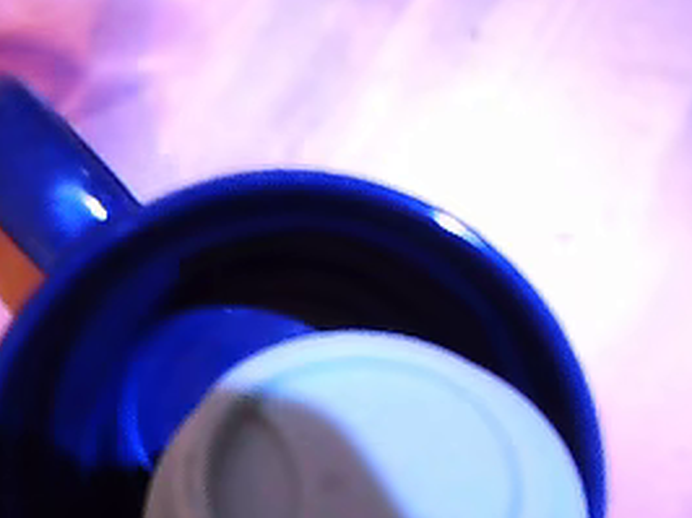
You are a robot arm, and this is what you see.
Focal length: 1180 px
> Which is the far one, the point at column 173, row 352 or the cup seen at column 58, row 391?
the point at column 173, row 352
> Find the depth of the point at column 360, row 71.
0.250 m
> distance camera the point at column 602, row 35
0.254 m
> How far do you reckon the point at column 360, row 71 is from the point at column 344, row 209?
0.098 m
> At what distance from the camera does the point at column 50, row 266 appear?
0.161 m
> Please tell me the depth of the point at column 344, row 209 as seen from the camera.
0.158 m
